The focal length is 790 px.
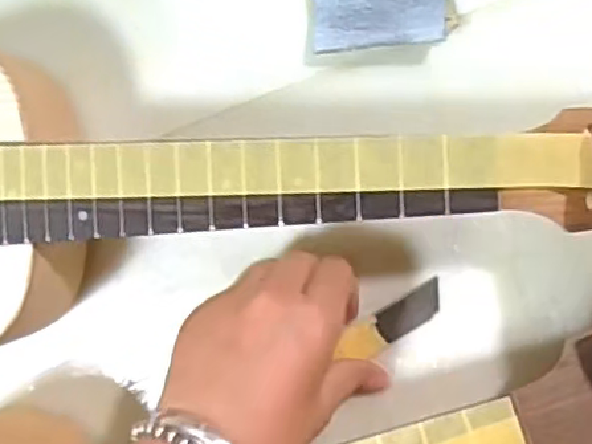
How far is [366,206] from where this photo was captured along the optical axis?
1.147 feet

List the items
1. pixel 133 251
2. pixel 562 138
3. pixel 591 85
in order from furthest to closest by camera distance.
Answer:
pixel 133 251
pixel 591 85
pixel 562 138

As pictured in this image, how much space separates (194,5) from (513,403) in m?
0.257

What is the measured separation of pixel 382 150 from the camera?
0.346m

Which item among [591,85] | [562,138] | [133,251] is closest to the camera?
[562,138]

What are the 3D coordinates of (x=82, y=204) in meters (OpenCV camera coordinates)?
(-0.094, -0.008, 0.365)

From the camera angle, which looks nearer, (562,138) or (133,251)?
(562,138)

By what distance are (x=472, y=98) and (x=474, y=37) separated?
32 millimetres

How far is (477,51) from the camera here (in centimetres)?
39.3

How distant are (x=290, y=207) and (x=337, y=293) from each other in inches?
1.75

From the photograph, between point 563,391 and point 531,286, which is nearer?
point 563,391

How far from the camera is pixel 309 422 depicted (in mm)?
349

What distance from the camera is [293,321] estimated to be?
34.1cm

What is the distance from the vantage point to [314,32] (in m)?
0.405

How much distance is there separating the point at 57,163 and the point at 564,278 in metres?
0.247

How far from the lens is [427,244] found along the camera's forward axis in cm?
40.5

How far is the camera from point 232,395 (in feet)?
1.085

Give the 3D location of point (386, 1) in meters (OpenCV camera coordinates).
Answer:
(0.045, -0.111, 0.397)

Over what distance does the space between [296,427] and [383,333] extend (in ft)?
0.278

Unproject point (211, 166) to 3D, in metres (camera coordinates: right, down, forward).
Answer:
(-0.037, -0.025, 0.357)

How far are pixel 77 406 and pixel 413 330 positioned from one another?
0.621 ft

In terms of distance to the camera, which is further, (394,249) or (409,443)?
(394,249)

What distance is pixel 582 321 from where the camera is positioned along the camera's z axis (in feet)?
1.270
